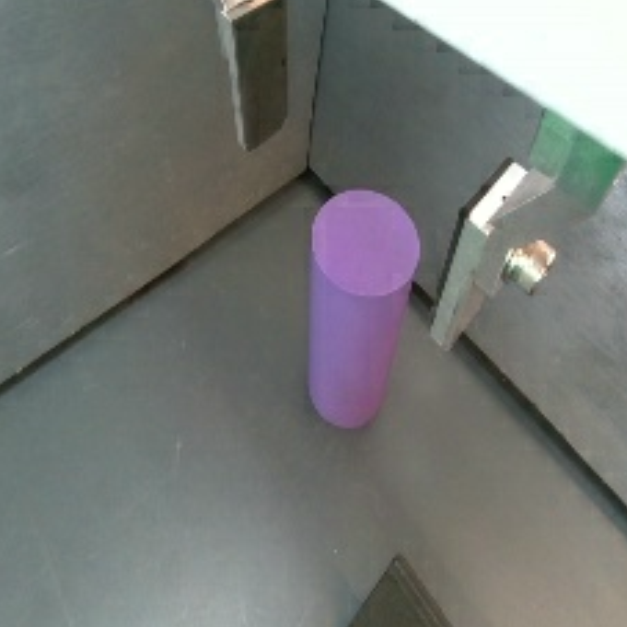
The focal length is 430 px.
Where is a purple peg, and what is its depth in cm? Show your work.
Pixel: (357, 316)
Opposite edges: (309, 308), (403, 310)
Span in pixels = sqrt((403 - 309)^2 + (310 - 308)^2) = 94 px
True span: about 4.5 cm
Distance from the camera = focal length * true span / span in pixels = 430 * 4.5 / 94 = 20.6 cm
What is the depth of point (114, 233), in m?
0.29
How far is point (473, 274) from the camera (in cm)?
11.4
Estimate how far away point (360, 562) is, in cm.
22.9
